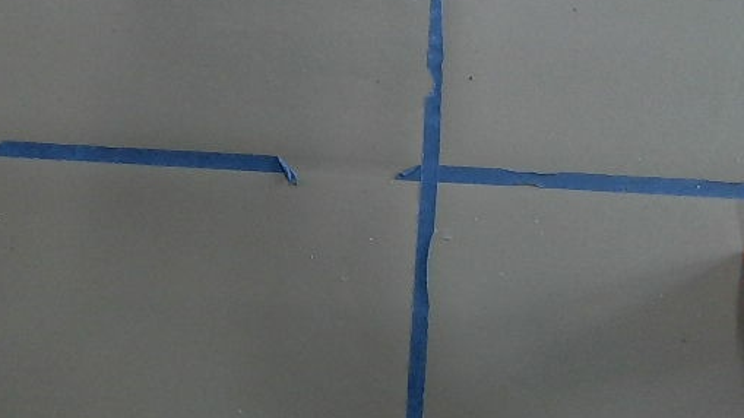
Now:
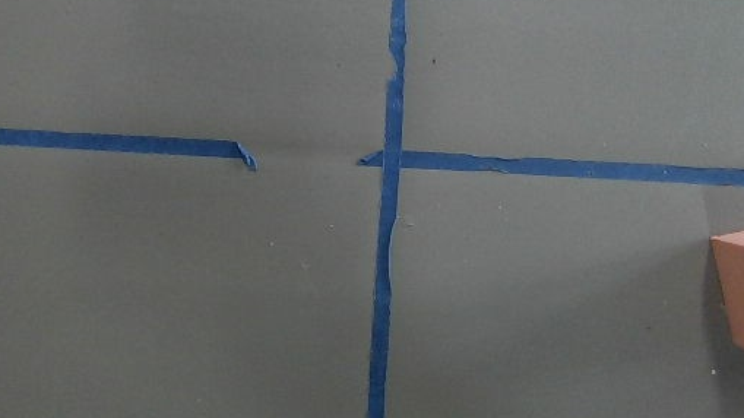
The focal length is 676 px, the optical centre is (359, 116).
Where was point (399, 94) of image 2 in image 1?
[437, 110]
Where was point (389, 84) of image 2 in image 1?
[427, 100]
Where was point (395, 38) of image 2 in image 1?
[433, 55]
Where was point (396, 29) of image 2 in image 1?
[434, 47]
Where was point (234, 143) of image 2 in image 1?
[275, 158]
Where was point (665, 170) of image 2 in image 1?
[699, 185]
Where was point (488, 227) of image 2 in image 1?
[525, 240]
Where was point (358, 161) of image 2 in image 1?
[397, 175]
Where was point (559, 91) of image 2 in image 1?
[593, 107]
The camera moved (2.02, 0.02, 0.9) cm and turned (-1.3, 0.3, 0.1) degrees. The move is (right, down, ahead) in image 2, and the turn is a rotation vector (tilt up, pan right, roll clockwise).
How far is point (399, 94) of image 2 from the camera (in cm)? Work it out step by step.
In image 1: (437, 110)
Lens distortion: small
Without the rotation = (437, 110) rotated by (1.3, -0.3, -0.1) degrees = (433, 95)
Shift in x = 433 - 399 = 34 px
Pixels from centre = 433 - 359 = 74 px
Depth = (focal length * move right - pixels from centre * move ahead) / shift = (676 * 2.02 - 74 * 0.9) / 34 = (1365.52 - 66.6) / 34 = 1298.92 / 34 = 38.2 cm
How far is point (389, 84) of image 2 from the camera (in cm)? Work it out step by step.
In image 1: (427, 100)
Lens distortion: small
Without the rotation = (427, 100) rotated by (1.3, -0.3, -0.1) degrees = (423, 85)
Shift in x = 423 - 389 = 34 px
Pixels from centre = 423 - 359 = 64 px
Depth = (focal length * move right - pixels from centre * move ahead) / shift = (676 * 2.02 - 64 * 0.9) / 34 = (1365.52 - 57.6) / 34 = 1307.92 / 34 = 38.5 cm
